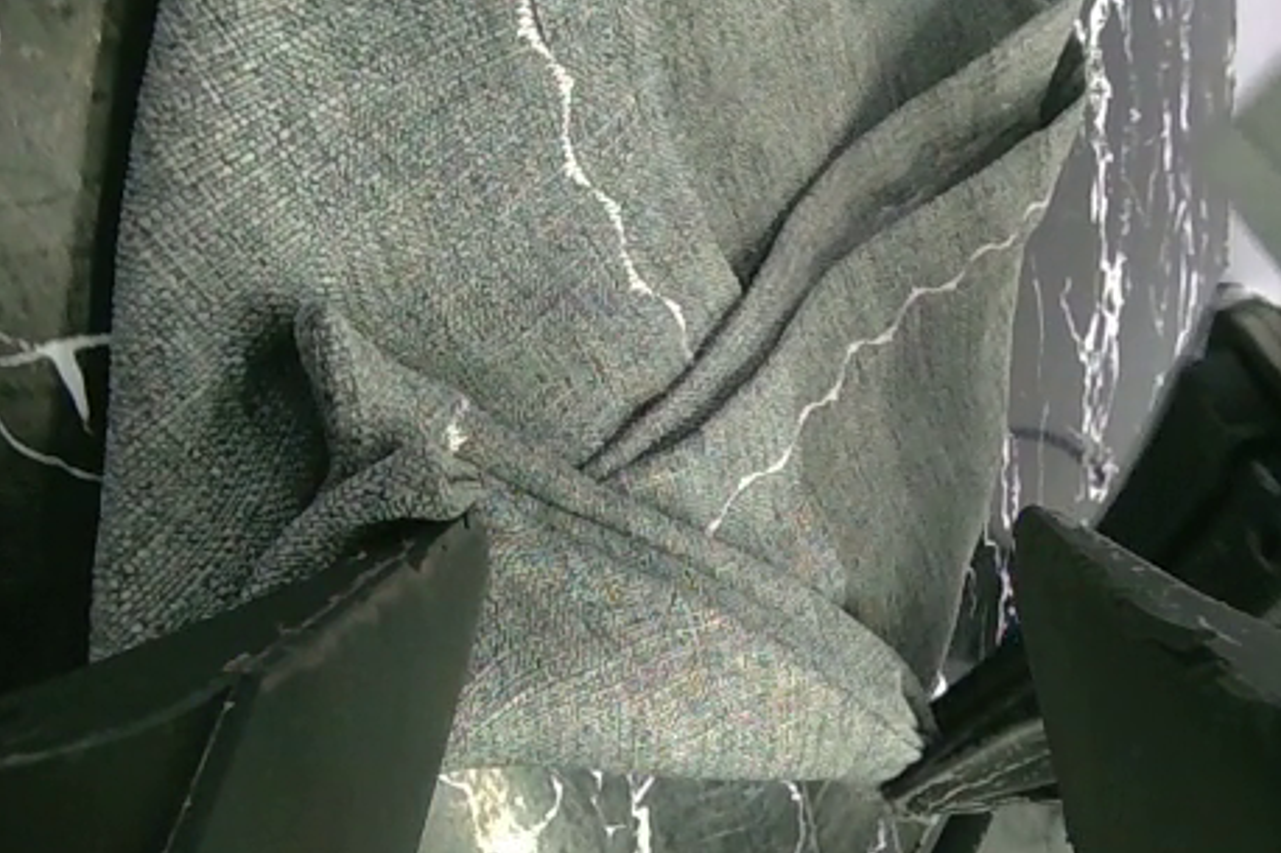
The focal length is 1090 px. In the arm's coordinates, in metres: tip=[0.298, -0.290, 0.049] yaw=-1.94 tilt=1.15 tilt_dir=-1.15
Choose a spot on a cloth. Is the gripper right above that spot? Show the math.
Cloth: at (602, 127)
Where the gripper would land: (558, 493)
Error right in the image: about 0.018 m
Error up in the image: about 0.056 m
Image right, in the arm's axes = (cos(yaw), sin(yaw)) = (cos(-1.94), sin(-1.94)) = (-0.361, -0.933)
Image up, in the arm's axes = (-sin(yaw), cos(yaw)) = (0.933, -0.361)
Move = error right * image right + error up * image up = 0.018 * (-0.361, -0.933) + 0.056 * (0.933, -0.361) = (0.046, -0.037) m
Target = tip + move = (0.298, -0.290) + (0.046, -0.037) = (0.344, -0.327) m
Distance to move = sqrt(0.046^2 + (-0.037)^2) = 0.059 m
Lined up (within 0.02 m)? 0.059 >= 0.02, so no
